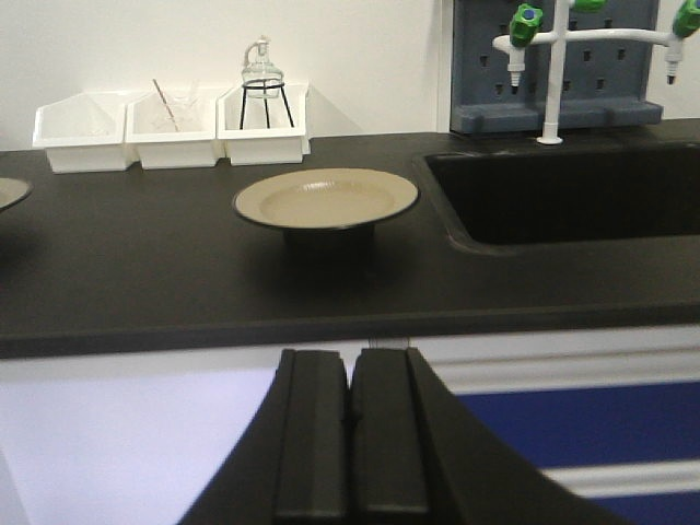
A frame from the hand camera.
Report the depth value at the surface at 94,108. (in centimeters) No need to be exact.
The depth is 113 cm.
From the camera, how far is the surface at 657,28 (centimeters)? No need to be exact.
Looks like 110 cm.
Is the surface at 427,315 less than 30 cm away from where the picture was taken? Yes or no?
No.
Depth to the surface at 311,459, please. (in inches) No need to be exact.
The camera is 3 in from the surface at 311,459.
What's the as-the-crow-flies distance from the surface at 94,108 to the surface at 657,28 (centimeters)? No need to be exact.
That's roughly 116 cm.
